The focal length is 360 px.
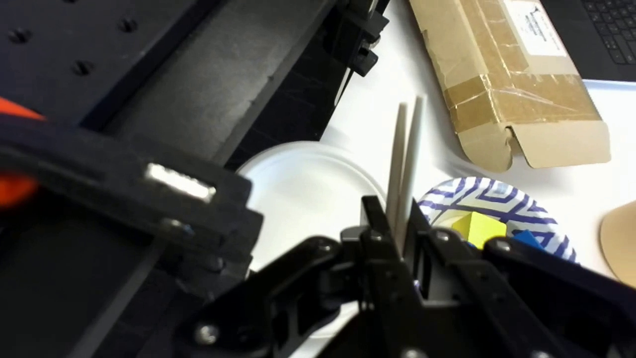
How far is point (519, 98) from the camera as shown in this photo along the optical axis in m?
0.334

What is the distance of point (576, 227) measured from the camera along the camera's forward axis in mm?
345

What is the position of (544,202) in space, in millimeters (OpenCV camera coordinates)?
(214, 21, 348)

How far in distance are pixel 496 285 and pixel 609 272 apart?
332 mm

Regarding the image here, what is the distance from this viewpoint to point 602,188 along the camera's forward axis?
371mm

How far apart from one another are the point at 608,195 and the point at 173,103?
1.371ft

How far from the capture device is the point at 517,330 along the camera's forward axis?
0.076m

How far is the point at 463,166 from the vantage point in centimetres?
34.7

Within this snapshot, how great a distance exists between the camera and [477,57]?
34.4 cm

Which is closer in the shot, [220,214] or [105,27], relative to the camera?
[220,214]

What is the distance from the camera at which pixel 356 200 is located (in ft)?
1.009

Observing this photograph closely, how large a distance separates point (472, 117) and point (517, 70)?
74 millimetres

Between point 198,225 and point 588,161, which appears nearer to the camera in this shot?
point 198,225

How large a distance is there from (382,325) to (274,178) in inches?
8.86

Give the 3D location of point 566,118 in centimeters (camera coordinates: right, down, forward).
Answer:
(22.7, -5.7, 33.7)

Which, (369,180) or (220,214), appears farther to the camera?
(369,180)

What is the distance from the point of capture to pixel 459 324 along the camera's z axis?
0.292ft

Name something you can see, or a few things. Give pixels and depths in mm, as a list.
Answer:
- black clamp [198,189]: 89 mm
- flat white plate [303,193]: 300 mm
- chopsticks [409,148]: 149 mm
